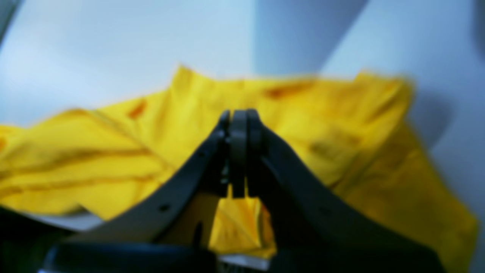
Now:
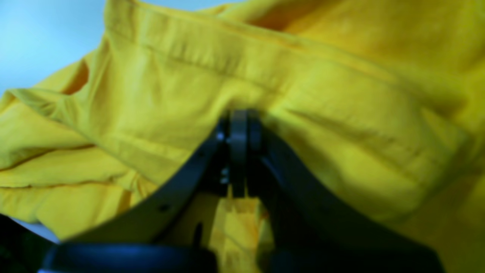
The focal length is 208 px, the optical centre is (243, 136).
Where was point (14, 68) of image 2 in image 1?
[60, 86]
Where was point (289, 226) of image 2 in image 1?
on the gripper
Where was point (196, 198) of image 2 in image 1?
on the gripper
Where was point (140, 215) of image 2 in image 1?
on the gripper
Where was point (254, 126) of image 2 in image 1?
on the gripper
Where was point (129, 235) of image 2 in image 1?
on the gripper
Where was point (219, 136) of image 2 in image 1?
on the gripper
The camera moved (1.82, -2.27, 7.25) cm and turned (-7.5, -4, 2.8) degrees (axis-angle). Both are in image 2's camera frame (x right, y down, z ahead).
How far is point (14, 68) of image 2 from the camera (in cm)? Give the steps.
In image 1: (60, 86)
Lens distortion: too large to triangulate
Depth ≈ 24.9 cm
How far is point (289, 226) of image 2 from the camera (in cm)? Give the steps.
In image 1: it moves with the camera, so can't triangulate
Depth ≈ 6.9 cm
